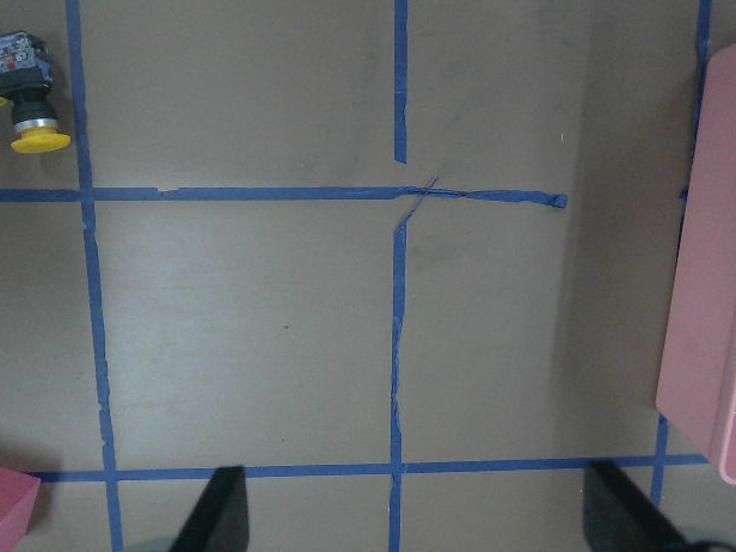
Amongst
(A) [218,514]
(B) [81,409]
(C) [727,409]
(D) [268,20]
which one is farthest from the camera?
(B) [81,409]

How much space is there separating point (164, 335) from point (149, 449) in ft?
0.330

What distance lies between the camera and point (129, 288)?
44.0 centimetres

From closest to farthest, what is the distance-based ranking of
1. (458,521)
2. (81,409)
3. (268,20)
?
1. (268,20)
2. (81,409)
3. (458,521)

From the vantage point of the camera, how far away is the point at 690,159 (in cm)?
44.4

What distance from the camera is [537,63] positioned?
0.426m

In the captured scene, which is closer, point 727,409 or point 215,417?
point 727,409

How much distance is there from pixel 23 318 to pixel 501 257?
15.18 inches

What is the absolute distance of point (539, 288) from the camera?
456 millimetres

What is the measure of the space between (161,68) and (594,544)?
41.2cm

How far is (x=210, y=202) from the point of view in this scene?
1.417 feet

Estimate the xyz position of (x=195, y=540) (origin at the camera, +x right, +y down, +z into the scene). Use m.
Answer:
(-0.035, 0.053, 0.111)

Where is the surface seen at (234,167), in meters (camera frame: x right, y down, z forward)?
(-0.103, -0.083, 0.428)

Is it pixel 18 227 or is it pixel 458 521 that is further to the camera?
pixel 458 521

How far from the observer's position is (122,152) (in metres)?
0.423

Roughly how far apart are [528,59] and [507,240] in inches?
5.52

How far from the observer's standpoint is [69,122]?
16.47 inches

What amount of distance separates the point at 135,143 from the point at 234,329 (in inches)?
6.36

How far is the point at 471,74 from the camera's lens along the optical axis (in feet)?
1.393

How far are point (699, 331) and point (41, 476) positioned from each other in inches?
21.31

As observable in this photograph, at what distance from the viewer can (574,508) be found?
49.1 centimetres

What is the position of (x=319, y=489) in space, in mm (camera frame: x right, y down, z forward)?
(-42, 183, 476)
